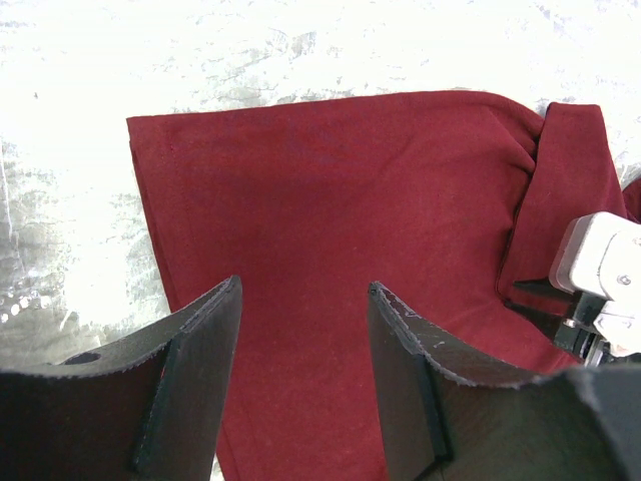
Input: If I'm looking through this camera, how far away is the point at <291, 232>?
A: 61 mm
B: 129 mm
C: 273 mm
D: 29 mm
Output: C: 273 mm
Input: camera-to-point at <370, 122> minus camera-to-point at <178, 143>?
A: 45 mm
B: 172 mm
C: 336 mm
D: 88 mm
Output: A: 45 mm
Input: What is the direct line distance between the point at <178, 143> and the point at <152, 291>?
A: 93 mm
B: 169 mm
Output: A: 93 mm
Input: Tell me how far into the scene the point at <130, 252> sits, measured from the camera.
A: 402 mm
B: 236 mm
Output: B: 236 mm
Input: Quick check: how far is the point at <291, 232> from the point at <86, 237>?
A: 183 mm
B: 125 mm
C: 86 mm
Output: B: 125 mm
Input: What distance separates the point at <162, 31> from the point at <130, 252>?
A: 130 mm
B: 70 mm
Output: A: 130 mm
